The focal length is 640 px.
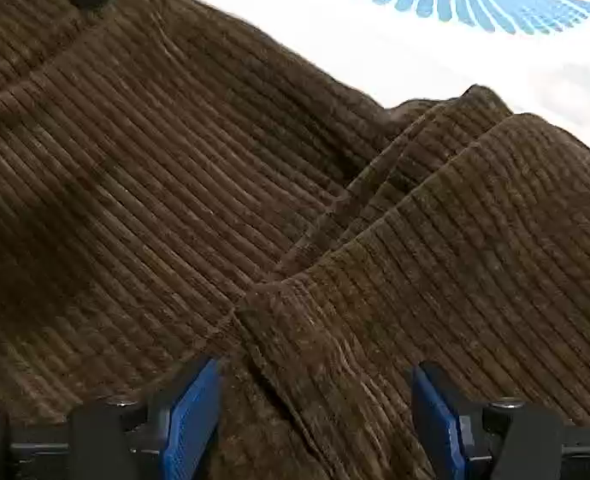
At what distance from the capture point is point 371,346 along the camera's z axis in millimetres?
224

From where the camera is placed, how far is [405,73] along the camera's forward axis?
353 millimetres

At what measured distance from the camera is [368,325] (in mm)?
229

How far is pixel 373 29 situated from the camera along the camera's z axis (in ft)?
1.234

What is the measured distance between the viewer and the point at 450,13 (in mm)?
407

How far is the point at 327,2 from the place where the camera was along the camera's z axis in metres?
0.389

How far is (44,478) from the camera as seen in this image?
8.5cm
